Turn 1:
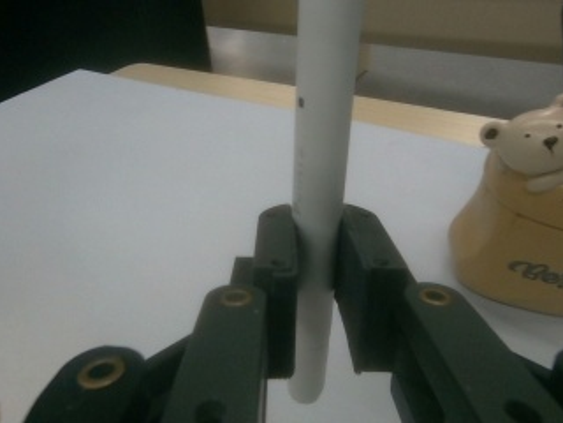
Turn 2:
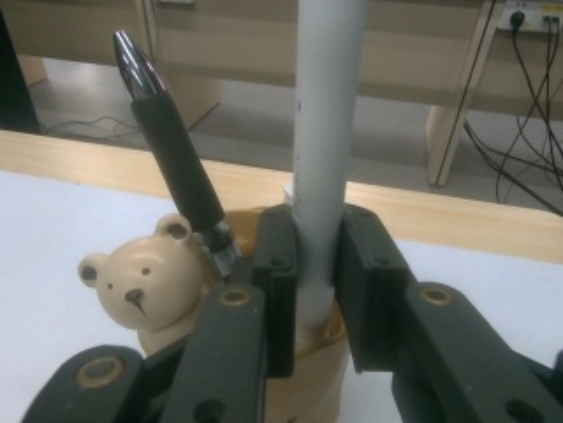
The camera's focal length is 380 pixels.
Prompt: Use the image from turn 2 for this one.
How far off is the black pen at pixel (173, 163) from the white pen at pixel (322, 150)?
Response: 41 mm

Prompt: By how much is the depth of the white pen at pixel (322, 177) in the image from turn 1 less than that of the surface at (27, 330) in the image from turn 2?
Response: 114 mm

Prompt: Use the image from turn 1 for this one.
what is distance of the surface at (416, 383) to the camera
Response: 68 mm

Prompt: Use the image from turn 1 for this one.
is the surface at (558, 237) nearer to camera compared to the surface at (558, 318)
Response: Yes

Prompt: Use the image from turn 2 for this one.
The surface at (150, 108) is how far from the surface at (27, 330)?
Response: 170 mm

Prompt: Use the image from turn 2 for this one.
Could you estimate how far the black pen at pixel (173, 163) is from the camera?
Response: 101 mm

